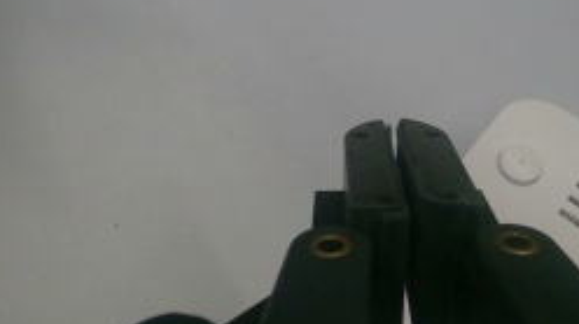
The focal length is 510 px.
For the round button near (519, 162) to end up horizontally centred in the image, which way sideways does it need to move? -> left
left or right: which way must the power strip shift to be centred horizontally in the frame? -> left
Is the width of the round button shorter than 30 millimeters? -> yes
